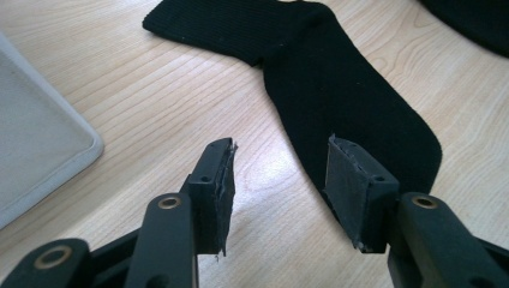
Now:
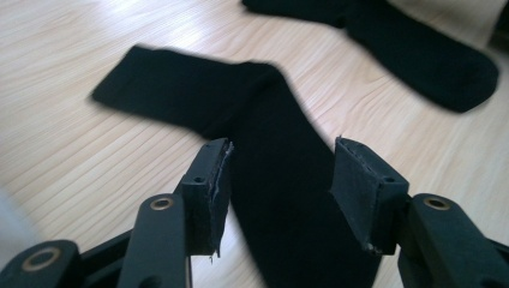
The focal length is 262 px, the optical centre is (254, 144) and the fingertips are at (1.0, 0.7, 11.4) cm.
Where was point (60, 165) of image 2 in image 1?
[117, 81]
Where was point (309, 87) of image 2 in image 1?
[357, 28]
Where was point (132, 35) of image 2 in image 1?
out of view
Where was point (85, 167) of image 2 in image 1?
[140, 85]
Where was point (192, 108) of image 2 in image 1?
[241, 40]
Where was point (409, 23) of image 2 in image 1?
out of view
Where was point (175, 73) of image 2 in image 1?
[224, 8]
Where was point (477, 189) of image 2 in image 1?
out of view
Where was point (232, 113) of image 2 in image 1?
[281, 45]
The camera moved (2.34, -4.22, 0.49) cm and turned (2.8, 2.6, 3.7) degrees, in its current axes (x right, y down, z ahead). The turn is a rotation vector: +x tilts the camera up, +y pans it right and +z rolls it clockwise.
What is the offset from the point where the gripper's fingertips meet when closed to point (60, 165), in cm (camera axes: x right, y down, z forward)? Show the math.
In image 1: (117, 81)
Lens distortion: small
Without the rotation = (117, 81) rotated by (-2.8, -2.6, -3.7) degrees = (99, 102)
Parallax in y = 102 − 165 = -63 px
Pixels from centre = 102 − 144 = -42 px
Depth = (focal length × move down − pixels from centre × move ahead) ÷ parallax = (262 × (-4.22) − (-42) × 0.49) ÷ (-63) = (-1105.64 − (-20.58)) ÷ (-63) = -1085.06 ÷ (-63) = 17.2 cm
Right of the camera ≈ -12.9 cm
Down from the camera ≈ 1.4 cm
Offset = (right, down, depth) − fingertips = (-12.9, 1.4, 17.2) − (1.0, 0.7, 11.4) = (-13.9, 0.7, 5.8) cm
Between the fingers? no
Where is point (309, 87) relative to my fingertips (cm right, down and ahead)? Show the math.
In image 1: (357, 28)
Lens distortion: small
Without the rotation = (357, 28) rotated by (-2.8, -2.6, -3.7) degrees = (335, 39)
Parallax in y = 39 − 87 = -48 px
Pixels from centre = 39 − 144 = -105 px
Depth = (focal length × move down − pixels from centre × move ahead) ÷ parallax = (262 × (-4.22) − (-105) × 0.49) ÷ (-48) = (-1105.64 − (-51.45)) ÷ (-48) = -1054.19 ÷ (-48) = 22.0 cm
Right of the camera = (x − centre x) × depth ÷ focal length = (309 − 254) × 22.0 ÷ 262 = 4.6 cm
Down from the camera = (y − centre y) × depth ÷ focal length = (87 − 144) × 22.0 ÷ 262 = -4.8 cm
Offset = (right, down, depth) − fingertips = (4.6, -4.8, 22.0) − (1.0, 0.7, 11.4) = (3.6, -5.5, 10.6) cm
Between the fingers? no
